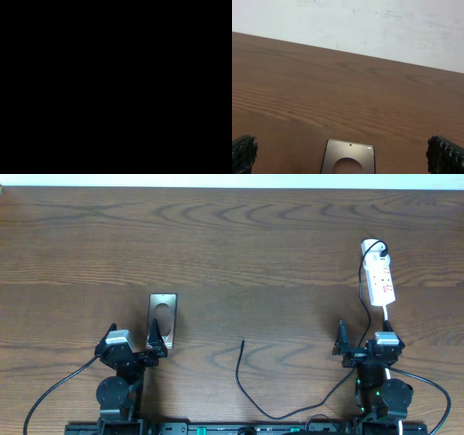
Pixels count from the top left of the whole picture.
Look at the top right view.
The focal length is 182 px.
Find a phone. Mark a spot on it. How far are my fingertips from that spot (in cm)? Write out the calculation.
Where the fingertips would meet: pixel (341, 146), depth: about 9.5 cm
Phone: pixel (348, 161), depth: about 26.6 cm
Ahead = object depth - fingertip depth = 26.6 - 9.5 = 17.1 cm
Right of the fingertips: about 0.8 cm
Down from the fingertips: about 8.3 cm
Straight-line distance = sqrt(ahead^2 + right^2 + down^2) = sqrt(17.1^2 + 0.8^2 + 8.3^2) = 19.0 cm
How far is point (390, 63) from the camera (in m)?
0.598
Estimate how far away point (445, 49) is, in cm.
58.9
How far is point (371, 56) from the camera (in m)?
0.620
